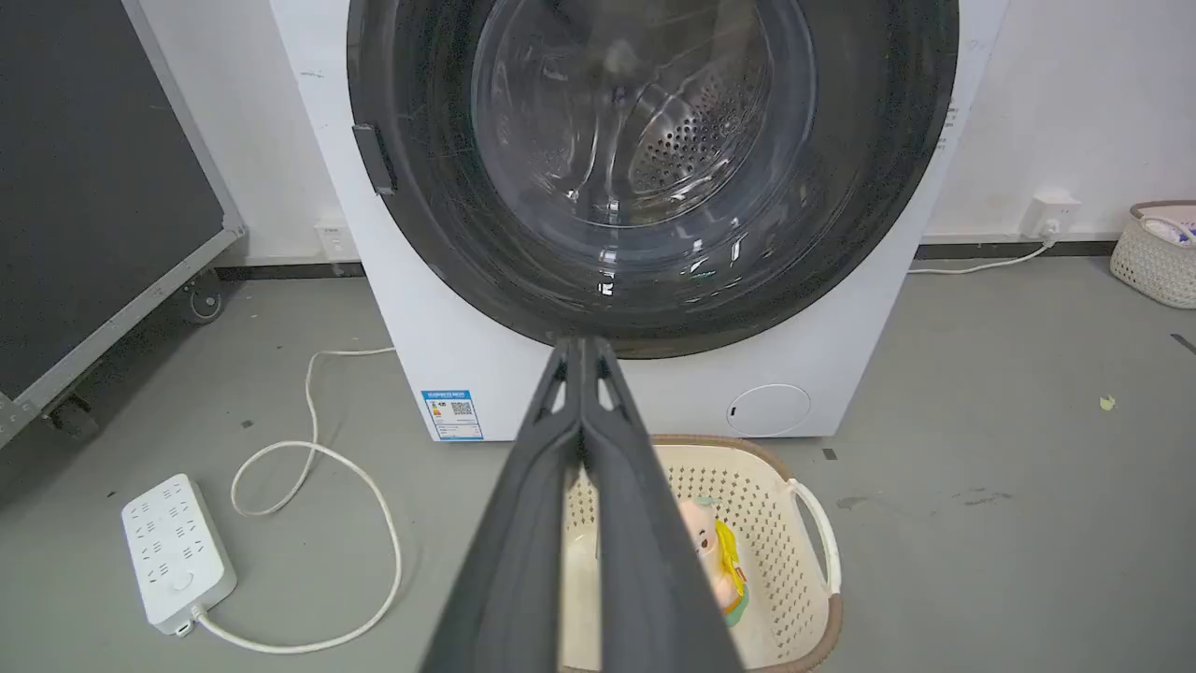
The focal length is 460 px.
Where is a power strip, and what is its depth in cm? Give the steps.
Position in the image: (176, 550)
Endpoints: (135, 574), (218, 538)
Size in the image = sqrt((218 - 135)^2 + (574 - 538)^2) = 90 px
Real size ≈ 10.8 cm
Depth = focal length * real size / size in the image = 460 * 10.8 / 90 = 55.2 cm
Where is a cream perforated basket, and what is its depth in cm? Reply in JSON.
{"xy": [720, 468], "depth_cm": 54.6}
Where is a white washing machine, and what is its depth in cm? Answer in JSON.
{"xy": [637, 171], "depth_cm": 48.0}
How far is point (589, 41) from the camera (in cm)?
40.4
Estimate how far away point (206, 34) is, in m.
0.844
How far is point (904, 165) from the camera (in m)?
0.381
